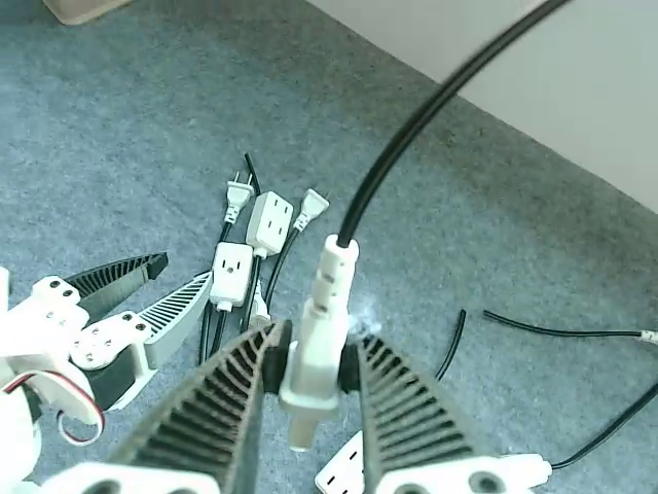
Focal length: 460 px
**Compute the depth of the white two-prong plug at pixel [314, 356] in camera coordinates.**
About 4.7 inches.

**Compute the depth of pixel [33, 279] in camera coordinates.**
About 15.1 inches.

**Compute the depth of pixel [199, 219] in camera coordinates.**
About 16.5 inches.

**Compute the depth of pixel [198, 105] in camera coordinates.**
About 18.8 inches.

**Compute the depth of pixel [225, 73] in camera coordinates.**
About 19.8 inches.

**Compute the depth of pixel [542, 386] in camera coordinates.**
About 14.7 inches.

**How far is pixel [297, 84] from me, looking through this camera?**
About 19.8 inches.

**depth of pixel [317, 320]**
About 4.6 inches.

